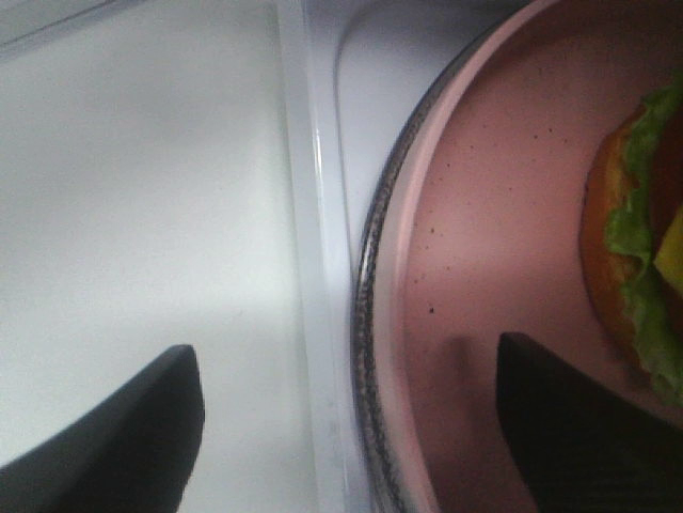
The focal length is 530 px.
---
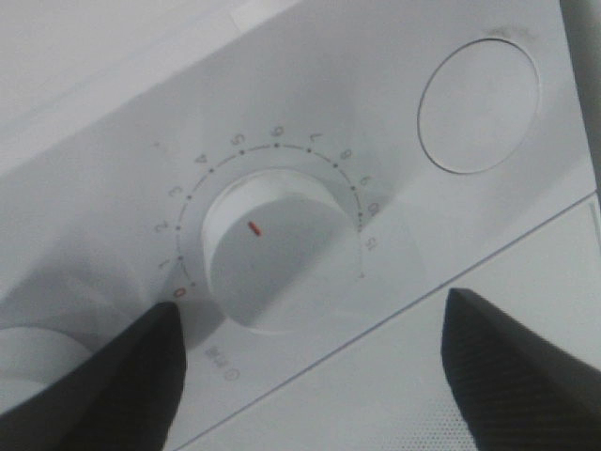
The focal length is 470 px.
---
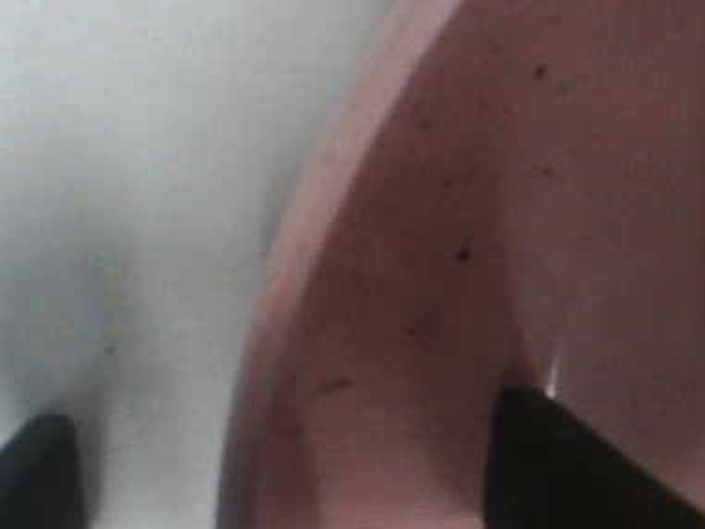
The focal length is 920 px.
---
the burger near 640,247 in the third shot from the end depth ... 145 mm
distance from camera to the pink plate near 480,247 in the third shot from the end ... 165 mm
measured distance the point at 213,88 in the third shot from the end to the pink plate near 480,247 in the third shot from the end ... 113 mm
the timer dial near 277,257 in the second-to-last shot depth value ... 106 mm
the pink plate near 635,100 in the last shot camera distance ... 112 mm
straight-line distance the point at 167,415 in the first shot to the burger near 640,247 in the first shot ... 125 mm
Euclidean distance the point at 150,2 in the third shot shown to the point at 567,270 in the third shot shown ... 61 mm
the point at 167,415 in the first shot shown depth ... 98 mm
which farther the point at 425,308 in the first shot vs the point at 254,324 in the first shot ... the point at 254,324 in the first shot
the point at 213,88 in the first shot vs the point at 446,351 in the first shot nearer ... the point at 446,351 in the first shot
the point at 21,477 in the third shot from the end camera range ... 69 mm
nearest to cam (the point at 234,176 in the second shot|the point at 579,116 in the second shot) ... the point at 234,176 in the second shot
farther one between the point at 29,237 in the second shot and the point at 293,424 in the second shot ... the point at 293,424 in the second shot
